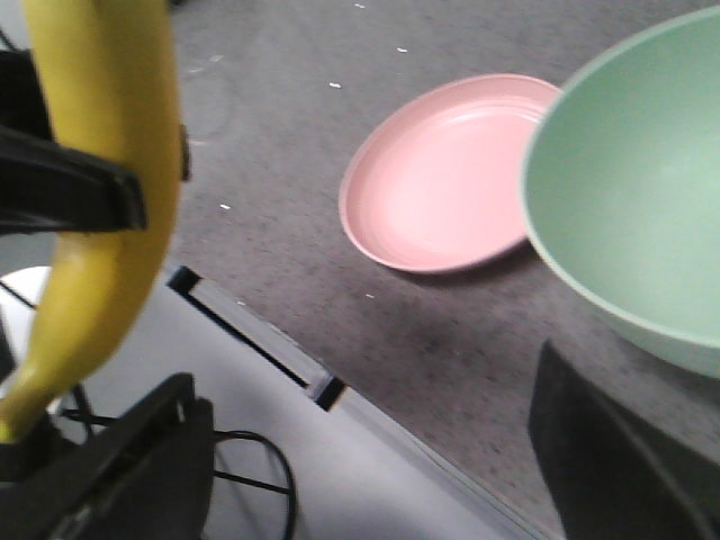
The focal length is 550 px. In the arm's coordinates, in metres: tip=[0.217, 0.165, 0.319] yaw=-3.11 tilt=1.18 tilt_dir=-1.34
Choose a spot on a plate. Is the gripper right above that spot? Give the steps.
Plate: pixel (431, 188)
Going straight down, the gripper lands: below the picture
Error right in the picture ≈ -0.029 m
Error up in the picture ≈ 0.305 m
Picture right, in the arm's axes = (cos(yaw), sin(yaw)) = (cos(-3.11), sin(-3.11)) = (-1.000, -0.032)
Picture up, in the arm's axes = (-sin(yaw), cos(yaw)) = (0.032, -1.000)
Move = error right · picture right + error up · picture up = -0.029 · (-1.000, -0.032) + 0.305 · (0.032, -1.000) = (0.039, -0.304) m
Target = tip + move = (0.217, 0.165) + (0.039, -0.304) = (0.256, -0.139) m
Distance to move = √(0.039² + (-0.304)²) = 0.306 m
Lined up (within 0.02 m)? 0.306 ≥ 0.02, so no
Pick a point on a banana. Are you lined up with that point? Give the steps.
Banana: pixel (101, 51)
Going straight down, the gripper lands: below the picture
Error right in the picture ≈ -0.053 m
Error up in the picture ≈ 0.098 m
Picture right, in the arm's axes = (cos(yaw), sin(yaw)) = (cos(-3.11), sin(-3.11)) = (-1.000, -0.032)
Picture up, in the arm's axes = (-sin(yaw), cos(yaw)) = (0.032, -1.000)
Move = error right · picture right + error up · picture up = -0.053 · (-1.000, -0.032) + 0.098 · (0.032, -1.000) = (0.056, -0.096) m
Target = tip + move = (0.217, 0.165) + (0.056, -0.096) = (0.273, 0.069) m
Distance to move = √(0.056² + (-0.096)²) = 0.111 m
Lined up (within 0.02 m)? 0.111 ≥ 0.02, so no
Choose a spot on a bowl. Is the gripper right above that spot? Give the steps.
Bowl: pixel (621, 179)
Going straight down, the gripper lands: below the picture
Error right in the picture ≈ 0.094 m
Error up in the picture ≈ 0.205 m
Picture right, in the arm's axes = (cos(yaw), sin(yaw)) = (cos(-3.11), sin(-3.11)) = (-1.000, -0.032)
Picture up, in the arm's axes = (-sin(yaw), cos(yaw)) = (0.032, -1.000)
Move = error right · picture right + error up · picture up = 0.094 · (-1.000, -0.032) + 0.205 · (0.032, -1.000) = (-0.087, -0.208) m
Target = tip + move = (0.217, 0.165) + (-0.087, -0.208) = (0.130, -0.043) m
Distance to move = √((-0.087)² + (-0.208)²) = 0.225 m
Lined up (within 0.02 m)? 0.225 ≥ 0.02, so no
